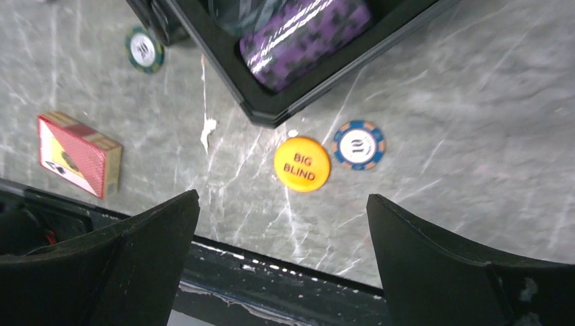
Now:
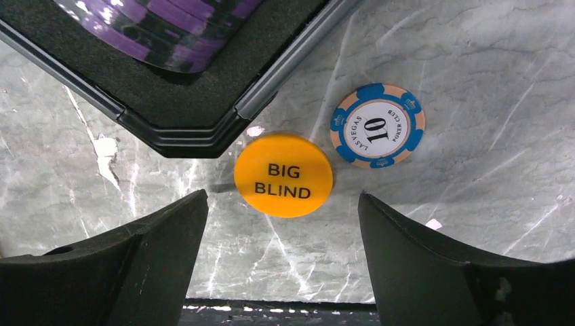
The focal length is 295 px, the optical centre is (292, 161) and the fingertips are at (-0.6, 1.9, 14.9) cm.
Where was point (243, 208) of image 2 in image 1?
[273, 179]
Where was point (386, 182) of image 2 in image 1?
[360, 181]
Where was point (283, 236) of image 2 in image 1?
[292, 206]
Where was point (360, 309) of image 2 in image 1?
[332, 280]
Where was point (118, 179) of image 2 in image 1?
[209, 145]
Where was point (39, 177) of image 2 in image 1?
[166, 134]
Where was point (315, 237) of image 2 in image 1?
[312, 211]
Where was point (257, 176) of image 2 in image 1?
[287, 159]
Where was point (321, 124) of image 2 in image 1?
[329, 137]
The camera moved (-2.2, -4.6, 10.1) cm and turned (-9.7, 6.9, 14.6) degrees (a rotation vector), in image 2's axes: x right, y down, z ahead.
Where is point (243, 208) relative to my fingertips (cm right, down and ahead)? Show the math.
In image 1: (273, 179)
Lens distortion: small
Corrected for the turn = (273, 179) rotated by (9.7, -6.9, -14.6) degrees = (236, 138)
Disparity in y = 138 - 208 = -70 px
Pixels from centre = 138 - 161 = -23 px
Depth = (focal length · move down - pixels from centre · move ahead) / disparity = (295 · (-4.6) - (-23) · 10.1) / (-70) = (-1357 - (-232.3)) / (-70) = -1124.7 / (-70) = 16.1 cm
Right of the camera = (x - centre x) · depth / focal length = (243 - 292) · 16.1 / 295 = -2.7 cm
Down from the camera = (y - centre y) · depth / focal length = (208 - 161) · 16.1 / 295 = 2.6 cm
From the fingertips = (right, down, depth) - fingertips = (-2.7, 2.6, 16.1) - (-0.6, 1.9, 14.9) = (-2.1, 0.7, 1.2) cm
Between the fingers? maybe
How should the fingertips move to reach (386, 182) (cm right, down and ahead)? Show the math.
In image 1: (360, 181)
Lens distortion: small
Corrected for the turn = (360, 181) rotated by (9.7, -6.9, -14.6) degrees = (321, 118)
Disparity in x = 321 - 386 = -65 px
Pixels from centre = 321 - 292 = 29 px
Depth = (focal length · move right - pixels from centre · move ahead) / disparity = (295 · (-2.2) - 29 · 10.1) / (-65) = (-649 - 292.9) / (-65) = -941.9 / (-65) = 14.5 cm
Right of the camera = (x - centre x) · depth / focal length = (386 - 292) · 14.5 / 295 = 4.6 cm
Down from the camera = (y - centre y) · depth / focal length = (182 - 161) · 14.5 / 295 = 1.0 cm
From the fingertips = (right, down, depth) - fingertips = (4.6, 1.0, 14.5) - (-0.6, 1.9, 14.9) = (5.2, -0.9, -0.4) cm
Between the fingers? no
